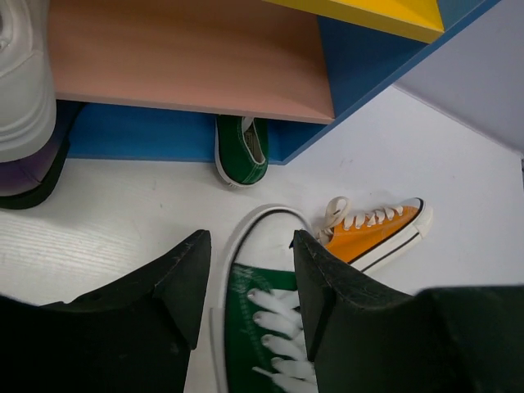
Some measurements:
- If the photo were cut along a vertical line running between the green shoe seen at (x=241, y=137) and the orange shoe seen at (x=366, y=239), which piece would hold the orange shoe seen at (x=366, y=239), the left or right one?
A: right B: left
- A: right
- If I crop a thin strip at a time from the right side, which of the orange shoe seen at (x=366, y=239) or the green shoe seen at (x=241, y=137) stays in the picture longer?
A: the orange shoe B: the green shoe
- B: the green shoe
